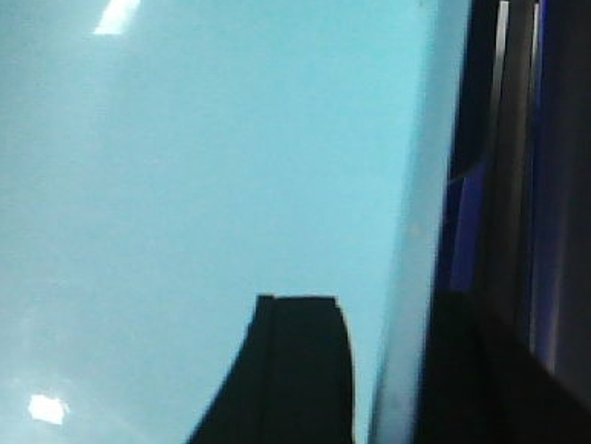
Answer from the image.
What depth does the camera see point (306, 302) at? ~10.6 cm.
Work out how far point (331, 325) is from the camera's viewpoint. ~10.0 cm.
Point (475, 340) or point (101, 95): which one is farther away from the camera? Point (101, 95).
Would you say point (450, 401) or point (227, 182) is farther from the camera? Point (227, 182).
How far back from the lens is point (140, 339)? ~21.7 cm.
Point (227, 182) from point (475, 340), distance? ~12.6 cm.
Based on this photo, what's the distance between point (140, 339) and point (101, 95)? ~6.7 cm.
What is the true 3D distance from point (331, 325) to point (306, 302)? ~0.7 cm.
